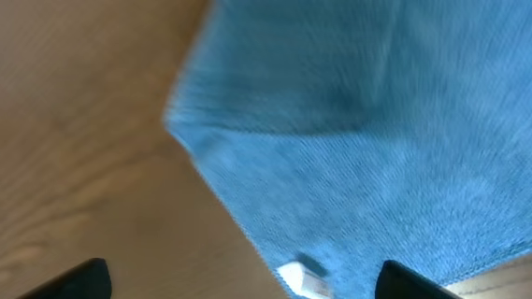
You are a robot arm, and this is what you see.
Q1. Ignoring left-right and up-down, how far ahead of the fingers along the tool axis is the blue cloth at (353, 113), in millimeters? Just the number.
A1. 90

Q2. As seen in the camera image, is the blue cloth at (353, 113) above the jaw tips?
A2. yes

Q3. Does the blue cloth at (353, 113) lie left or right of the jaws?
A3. right

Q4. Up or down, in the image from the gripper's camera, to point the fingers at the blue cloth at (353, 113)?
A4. up

